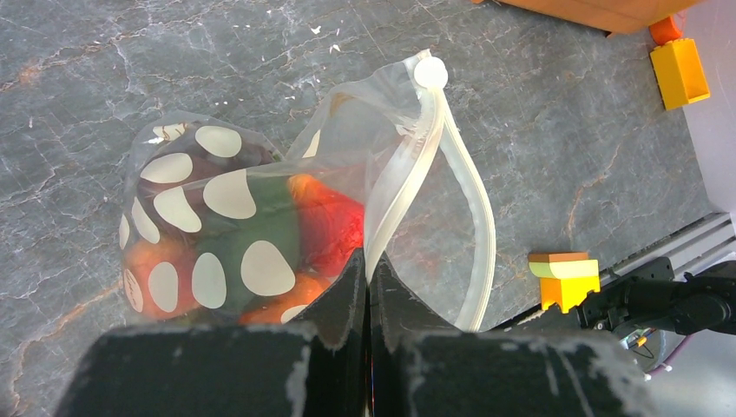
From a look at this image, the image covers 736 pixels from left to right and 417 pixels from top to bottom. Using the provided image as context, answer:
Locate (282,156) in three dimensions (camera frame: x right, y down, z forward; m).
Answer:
(-0.083, -0.048, 0.339)

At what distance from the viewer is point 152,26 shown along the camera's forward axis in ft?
1.017

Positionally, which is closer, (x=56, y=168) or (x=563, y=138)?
(x=56, y=168)

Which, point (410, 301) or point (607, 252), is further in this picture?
point (607, 252)

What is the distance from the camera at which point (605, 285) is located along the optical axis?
1.615 feet

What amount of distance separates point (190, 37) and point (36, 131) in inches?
5.36

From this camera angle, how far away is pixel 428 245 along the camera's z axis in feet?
1.293

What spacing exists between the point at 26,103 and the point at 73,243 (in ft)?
0.352

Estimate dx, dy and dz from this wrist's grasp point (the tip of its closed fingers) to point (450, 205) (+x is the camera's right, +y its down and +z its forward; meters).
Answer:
(0.086, -0.023, 0.262)

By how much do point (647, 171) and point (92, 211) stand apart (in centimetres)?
68.6

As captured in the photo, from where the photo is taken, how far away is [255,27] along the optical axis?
345mm

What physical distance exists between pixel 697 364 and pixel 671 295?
0.661ft

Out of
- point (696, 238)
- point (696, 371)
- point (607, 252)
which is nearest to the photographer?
point (607, 252)

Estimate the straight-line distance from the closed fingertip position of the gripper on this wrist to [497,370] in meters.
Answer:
0.119

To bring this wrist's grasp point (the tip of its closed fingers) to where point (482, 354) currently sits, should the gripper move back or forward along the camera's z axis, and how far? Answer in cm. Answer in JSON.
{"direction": "back", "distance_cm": 11.7}

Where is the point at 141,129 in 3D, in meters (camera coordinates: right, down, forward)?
(-0.187, -0.064, 0.299)

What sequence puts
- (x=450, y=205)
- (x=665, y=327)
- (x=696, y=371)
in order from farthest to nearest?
1. (x=696, y=371)
2. (x=665, y=327)
3. (x=450, y=205)

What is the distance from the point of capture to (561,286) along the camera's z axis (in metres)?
0.423

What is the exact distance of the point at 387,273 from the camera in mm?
114

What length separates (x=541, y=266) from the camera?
0.432 meters

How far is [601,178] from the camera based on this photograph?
1.693 feet

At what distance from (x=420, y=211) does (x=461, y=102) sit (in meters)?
0.139

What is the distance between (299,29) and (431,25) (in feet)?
0.515

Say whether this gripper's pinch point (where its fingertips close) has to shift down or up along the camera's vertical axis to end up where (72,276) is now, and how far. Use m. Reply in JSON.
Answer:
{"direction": "down", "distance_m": 0.030}

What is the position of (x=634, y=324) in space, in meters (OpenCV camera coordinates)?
(0.340, 0.150, 0.485)

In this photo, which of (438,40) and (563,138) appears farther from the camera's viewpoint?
(563,138)

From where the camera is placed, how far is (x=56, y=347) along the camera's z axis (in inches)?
10.41
